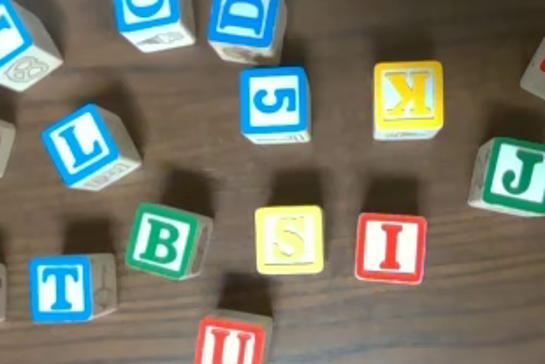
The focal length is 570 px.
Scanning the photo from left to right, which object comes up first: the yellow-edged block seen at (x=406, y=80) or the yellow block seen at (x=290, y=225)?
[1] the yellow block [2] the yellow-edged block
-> [1]
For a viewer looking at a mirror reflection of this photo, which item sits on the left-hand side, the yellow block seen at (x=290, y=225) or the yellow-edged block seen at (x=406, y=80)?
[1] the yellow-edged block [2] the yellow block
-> [1]
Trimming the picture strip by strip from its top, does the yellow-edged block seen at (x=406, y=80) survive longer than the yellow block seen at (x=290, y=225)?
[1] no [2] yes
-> [1]
